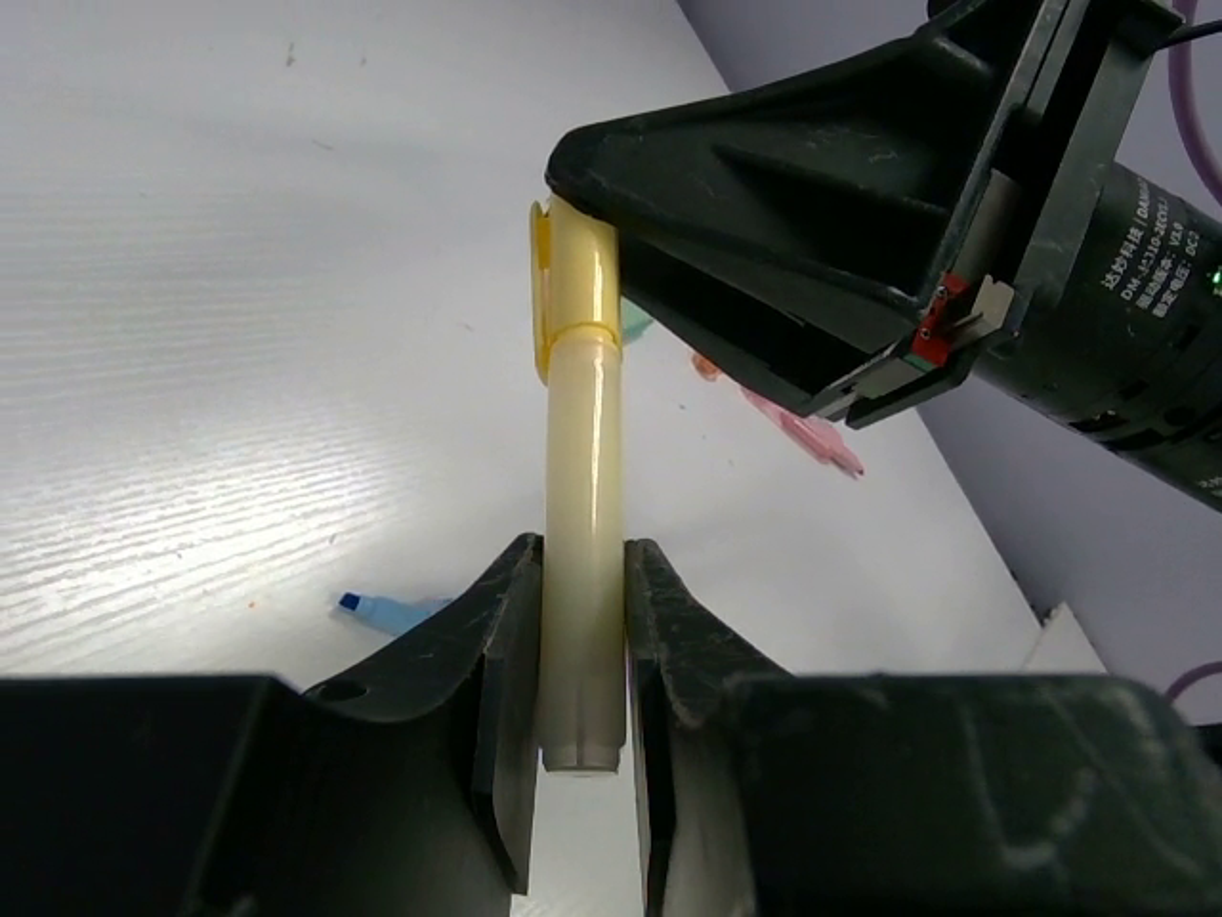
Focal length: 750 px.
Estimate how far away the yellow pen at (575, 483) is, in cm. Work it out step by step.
True size ~ 1.4 cm
Edges: (546, 484), (620, 483)
Apparent size = sqrt((620 - 546)**2 + (484 - 483)**2) = 74 px
Depth = focal length * true size / apparent size = 750 * 1.4 / 74 = 14.2 cm
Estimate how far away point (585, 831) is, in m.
0.28
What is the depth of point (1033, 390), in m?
0.18
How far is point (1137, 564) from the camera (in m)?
0.63
